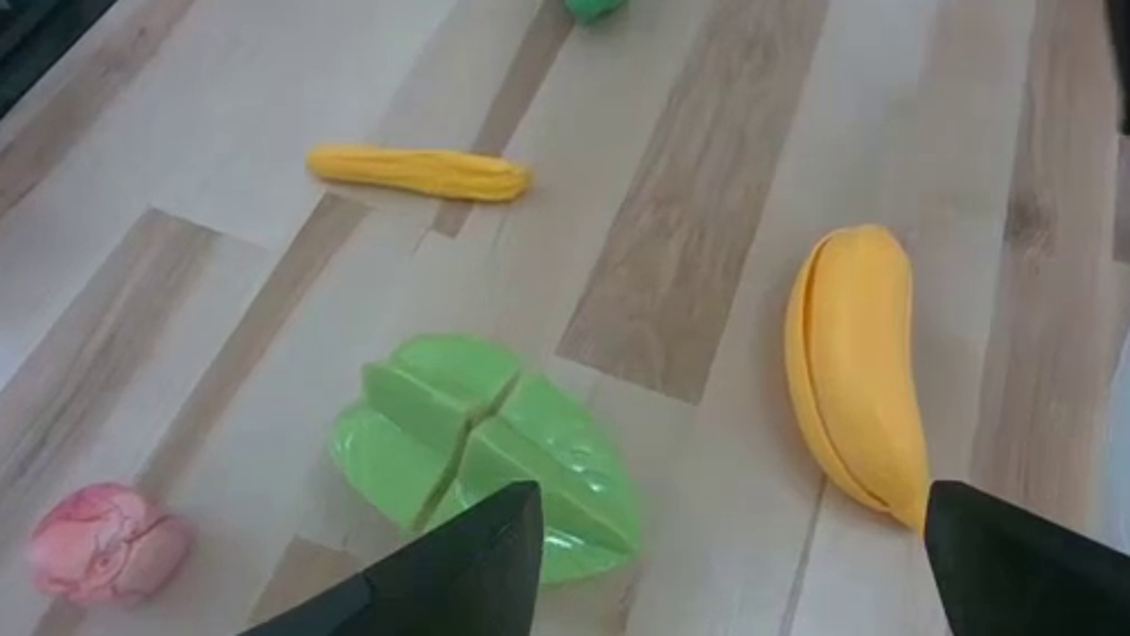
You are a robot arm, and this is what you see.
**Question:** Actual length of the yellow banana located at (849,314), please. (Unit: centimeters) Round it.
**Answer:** I'd put the yellow banana located at (849,314) at 8 cm.

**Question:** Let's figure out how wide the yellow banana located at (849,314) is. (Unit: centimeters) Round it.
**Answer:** Around 3 cm across.

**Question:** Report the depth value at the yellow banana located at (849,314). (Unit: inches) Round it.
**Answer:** 8 in or so.

